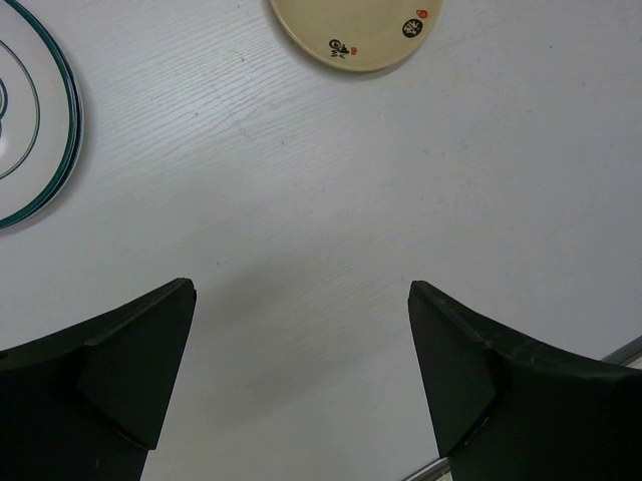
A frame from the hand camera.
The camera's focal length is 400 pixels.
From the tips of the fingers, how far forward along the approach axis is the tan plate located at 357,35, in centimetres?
About 26.7 centimetres
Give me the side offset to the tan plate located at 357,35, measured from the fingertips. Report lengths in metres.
0.041 metres to the right
